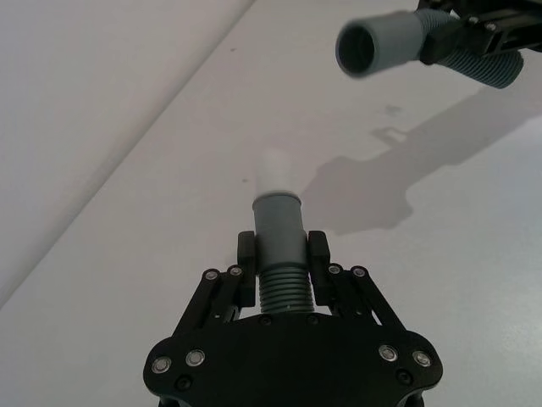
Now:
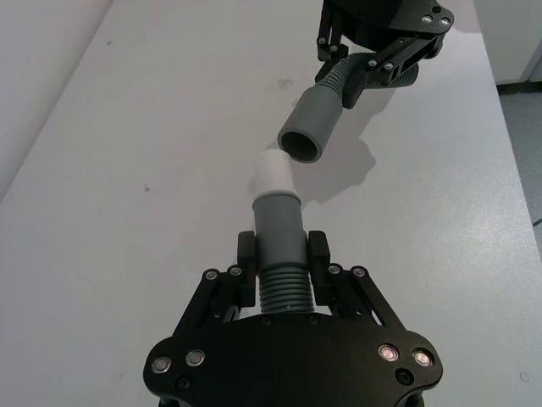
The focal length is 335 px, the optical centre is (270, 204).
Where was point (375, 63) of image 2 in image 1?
moved
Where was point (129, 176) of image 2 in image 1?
[239, 168]
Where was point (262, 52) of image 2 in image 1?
[375, 80]
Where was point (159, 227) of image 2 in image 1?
hidden
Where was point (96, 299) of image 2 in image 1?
[196, 267]
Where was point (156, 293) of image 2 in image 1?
hidden
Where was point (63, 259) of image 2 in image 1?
[173, 226]
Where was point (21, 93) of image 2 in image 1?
[160, 84]
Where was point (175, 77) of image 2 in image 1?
[290, 90]
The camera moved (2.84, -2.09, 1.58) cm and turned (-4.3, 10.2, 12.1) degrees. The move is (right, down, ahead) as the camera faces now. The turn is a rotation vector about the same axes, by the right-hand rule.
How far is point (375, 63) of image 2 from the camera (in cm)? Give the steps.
Same point in image 1: it moved, so can't triangulate
Depth by eye ≈ 19.5 cm
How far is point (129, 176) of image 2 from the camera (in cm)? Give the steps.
Same point in image 1: (239, 168)
Lens distortion: small
Without the rotation = (239, 168) rotated by (4.3, -10.2, -12.1) degrees = (167, 155)
Disparity in x = 167 - 129 = 38 px
Pixels from centre = 167 - 270 = -103 px
Depth = (focal length * move right - pixels from centre * move ahead) / disparity = (335 * 2.84 - (-103) * 1.58) / 38 = (951.4 - (-162.74)) / 38 = 1114.14 / 38 = 29.3 cm
